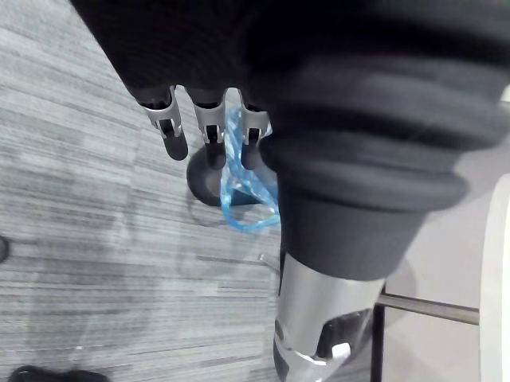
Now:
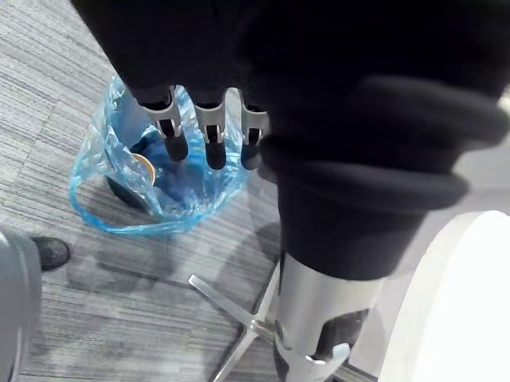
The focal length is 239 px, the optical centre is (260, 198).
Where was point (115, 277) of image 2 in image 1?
[209, 265]
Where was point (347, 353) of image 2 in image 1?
on the gripper
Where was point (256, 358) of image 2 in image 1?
hidden
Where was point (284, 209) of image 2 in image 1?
on the gripper
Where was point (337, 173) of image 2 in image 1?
on the gripper
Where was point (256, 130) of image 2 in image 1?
on the gripper
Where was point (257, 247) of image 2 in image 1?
hidden
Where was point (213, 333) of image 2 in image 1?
hidden
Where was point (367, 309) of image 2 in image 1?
on the gripper
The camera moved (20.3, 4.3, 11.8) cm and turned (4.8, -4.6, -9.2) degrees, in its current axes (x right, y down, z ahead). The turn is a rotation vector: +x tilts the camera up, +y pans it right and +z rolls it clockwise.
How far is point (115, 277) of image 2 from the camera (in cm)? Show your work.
In image 1: (209, 265)
Lens distortion: small
Corrected for the turn = (209, 265) rotated by (-4.8, 4.6, 9.2) degrees = (216, 278)
Parallax in x = 216 − 115 = 101 px
Pixels from centre = 216 − 260 = -44 px
Depth = (focal length × move right − pixels from centre × move ahead) ÷ parallax = (239 × 20.3 − (-44) × 11.8) ÷ 101 = (4851.7 − (-519.2)) ÷ 101 = 5370.9 ÷ 101 = 53.2 cm
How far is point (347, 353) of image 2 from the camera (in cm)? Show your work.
In image 1: it moves with the camera, so can't triangulate
Depth by eye ≈ 9.1 cm
